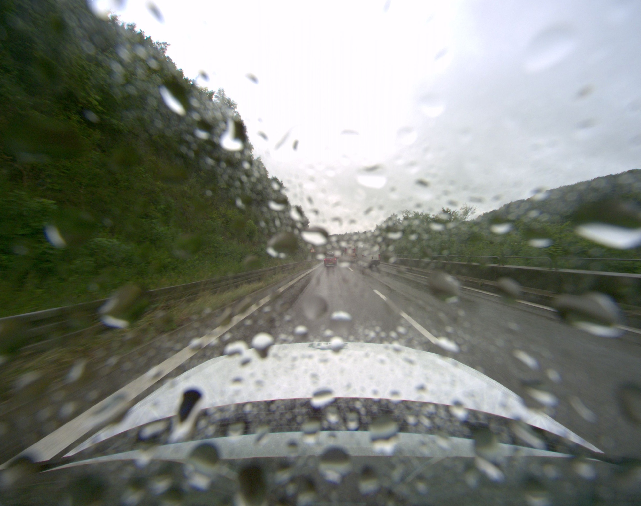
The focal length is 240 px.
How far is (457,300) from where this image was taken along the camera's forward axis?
7436 mm

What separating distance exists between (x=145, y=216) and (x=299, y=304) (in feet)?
32.4

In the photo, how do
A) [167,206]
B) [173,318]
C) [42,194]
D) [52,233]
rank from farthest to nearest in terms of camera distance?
1. [167,206]
2. [42,194]
3. [52,233]
4. [173,318]

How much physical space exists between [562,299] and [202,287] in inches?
405

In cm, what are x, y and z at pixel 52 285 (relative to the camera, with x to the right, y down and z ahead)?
(-618, 75, 544)

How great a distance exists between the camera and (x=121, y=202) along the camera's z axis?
33.4ft

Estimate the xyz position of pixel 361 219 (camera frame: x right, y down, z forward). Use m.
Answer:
(7.60, -6.63, 50.39)

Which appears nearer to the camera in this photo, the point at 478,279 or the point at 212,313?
the point at 212,313

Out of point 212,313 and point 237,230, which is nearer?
point 212,313

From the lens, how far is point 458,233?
2520cm

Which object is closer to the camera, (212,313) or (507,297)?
(212,313)

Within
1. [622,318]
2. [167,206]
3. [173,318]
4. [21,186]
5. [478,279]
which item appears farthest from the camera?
[167,206]

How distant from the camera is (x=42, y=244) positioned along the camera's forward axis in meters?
6.16

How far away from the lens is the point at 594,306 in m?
6.05

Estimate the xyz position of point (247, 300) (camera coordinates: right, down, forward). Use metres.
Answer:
(-2.56, 1.60, 7.89)

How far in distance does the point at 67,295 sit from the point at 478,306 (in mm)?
9585

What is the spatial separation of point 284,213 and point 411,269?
4027 cm

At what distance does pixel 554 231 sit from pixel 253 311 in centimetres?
1750

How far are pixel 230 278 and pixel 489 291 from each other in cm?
964

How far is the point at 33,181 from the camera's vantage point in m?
7.93

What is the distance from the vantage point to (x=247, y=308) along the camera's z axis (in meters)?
6.80

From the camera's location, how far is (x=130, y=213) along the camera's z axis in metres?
10.8

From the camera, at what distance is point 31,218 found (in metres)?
7.64
